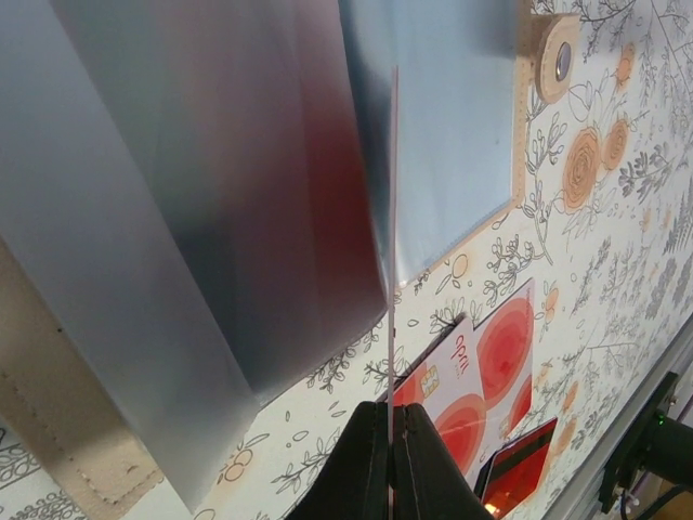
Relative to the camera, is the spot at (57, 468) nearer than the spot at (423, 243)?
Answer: Yes
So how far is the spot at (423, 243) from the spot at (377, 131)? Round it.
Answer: 4 centimeters
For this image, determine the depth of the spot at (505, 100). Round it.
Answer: 14 centimeters
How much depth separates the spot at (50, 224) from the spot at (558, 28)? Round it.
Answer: 4 centimeters
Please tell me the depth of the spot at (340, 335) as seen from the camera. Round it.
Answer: 11 centimeters
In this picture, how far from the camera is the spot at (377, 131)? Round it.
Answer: 11 centimeters
